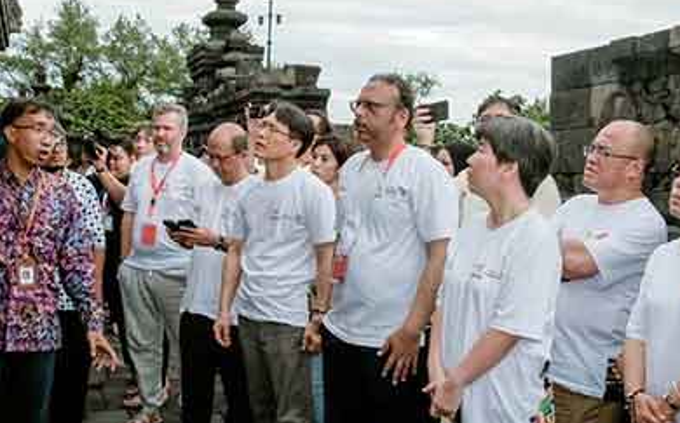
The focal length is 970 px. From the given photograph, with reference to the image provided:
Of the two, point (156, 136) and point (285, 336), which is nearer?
point (285, 336)

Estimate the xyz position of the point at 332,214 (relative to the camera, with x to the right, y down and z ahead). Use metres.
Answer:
(-0.04, 0.02, 5.03)

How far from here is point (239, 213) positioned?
5.27 metres

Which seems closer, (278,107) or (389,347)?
(389,347)

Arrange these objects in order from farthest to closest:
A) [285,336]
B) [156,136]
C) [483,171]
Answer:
[156,136], [285,336], [483,171]

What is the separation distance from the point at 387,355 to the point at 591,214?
106cm

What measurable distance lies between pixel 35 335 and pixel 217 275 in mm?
1725

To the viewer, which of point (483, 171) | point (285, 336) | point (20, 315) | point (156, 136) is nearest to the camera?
point (483, 171)

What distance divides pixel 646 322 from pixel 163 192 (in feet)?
12.1

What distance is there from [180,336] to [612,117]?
10.2 ft

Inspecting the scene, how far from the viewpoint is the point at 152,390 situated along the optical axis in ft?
21.3

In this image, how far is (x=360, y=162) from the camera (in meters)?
4.64

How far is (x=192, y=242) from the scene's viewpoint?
5719mm

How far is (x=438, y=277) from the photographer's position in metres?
4.25

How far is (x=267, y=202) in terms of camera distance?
5.08 metres

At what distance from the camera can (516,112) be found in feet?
18.3

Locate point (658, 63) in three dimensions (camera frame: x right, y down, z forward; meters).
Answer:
(1.94, -0.90, 5.90)

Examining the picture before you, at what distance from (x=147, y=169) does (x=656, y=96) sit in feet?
10.9

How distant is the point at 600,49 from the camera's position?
648 centimetres

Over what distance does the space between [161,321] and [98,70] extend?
4883 cm

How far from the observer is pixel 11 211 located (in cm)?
416

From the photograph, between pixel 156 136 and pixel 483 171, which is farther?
pixel 156 136

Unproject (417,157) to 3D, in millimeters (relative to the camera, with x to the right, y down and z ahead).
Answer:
(351, -246, 4403)
